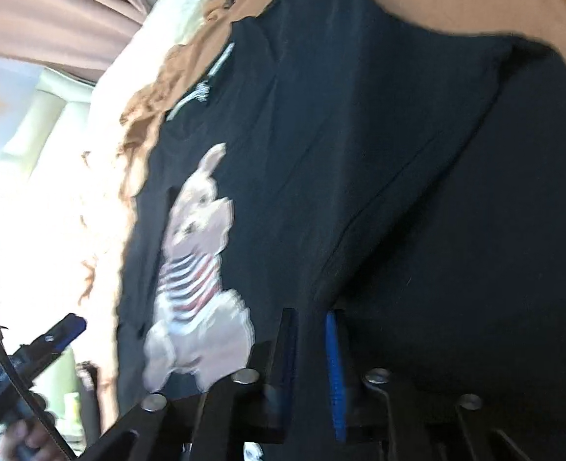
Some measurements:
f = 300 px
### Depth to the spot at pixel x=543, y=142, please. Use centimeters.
11.3 cm

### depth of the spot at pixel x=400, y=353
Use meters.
0.141 m

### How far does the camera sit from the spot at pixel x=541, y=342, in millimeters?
91 mm

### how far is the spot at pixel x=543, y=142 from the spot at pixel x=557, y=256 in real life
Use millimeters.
62 mm

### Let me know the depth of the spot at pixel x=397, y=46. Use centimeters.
18.4 cm

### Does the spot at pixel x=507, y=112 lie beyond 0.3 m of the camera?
no

